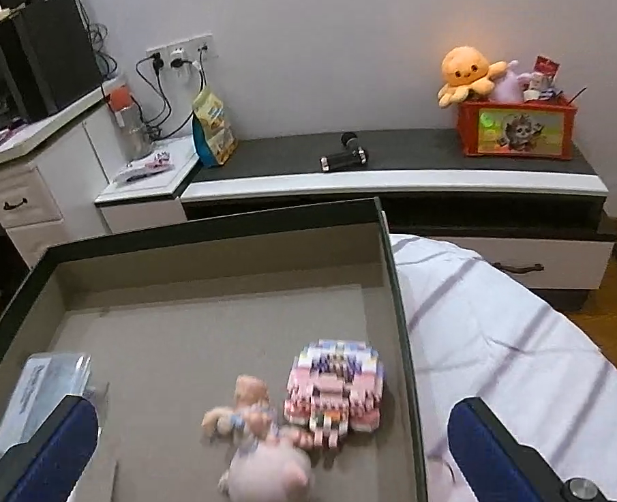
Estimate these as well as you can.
what depth is the surface at (x=510, y=80) at
In m, please. Digits only. Answer: 0.942
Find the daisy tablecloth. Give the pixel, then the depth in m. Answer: not in this picture
Do you have the grey tray in sight? Answer: yes
